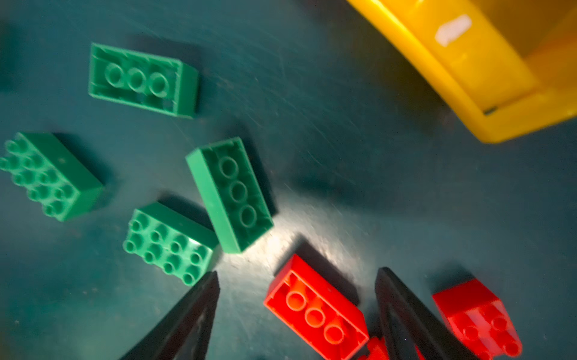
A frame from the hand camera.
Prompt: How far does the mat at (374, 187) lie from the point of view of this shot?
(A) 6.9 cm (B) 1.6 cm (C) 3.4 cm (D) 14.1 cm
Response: (D) 14.1 cm

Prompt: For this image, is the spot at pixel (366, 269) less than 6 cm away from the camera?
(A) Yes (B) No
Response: (B) No

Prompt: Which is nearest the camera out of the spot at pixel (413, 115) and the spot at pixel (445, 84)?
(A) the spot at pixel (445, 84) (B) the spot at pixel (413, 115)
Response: (A) the spot at pixel (445, 84)

